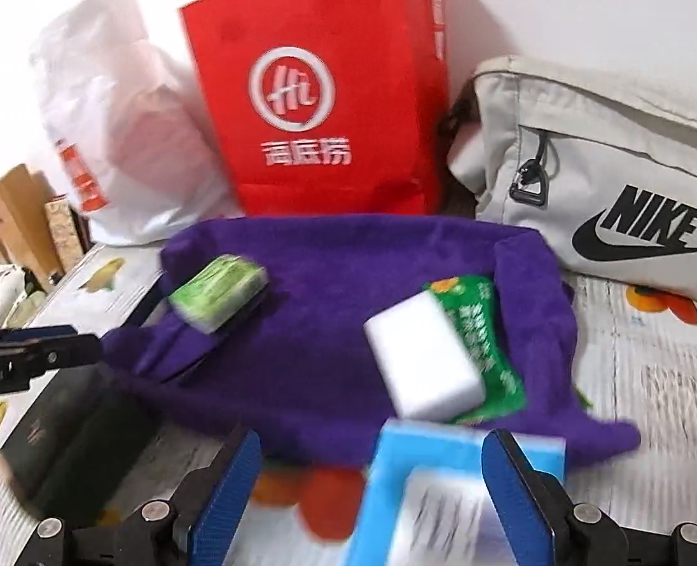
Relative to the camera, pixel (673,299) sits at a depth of 27.2 centimetres.
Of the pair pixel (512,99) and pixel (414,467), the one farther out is pixel (512,99).
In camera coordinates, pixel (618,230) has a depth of 26.2 centimetres.
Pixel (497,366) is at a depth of 23.8 centimetres.
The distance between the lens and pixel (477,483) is 14.3 centimetres.
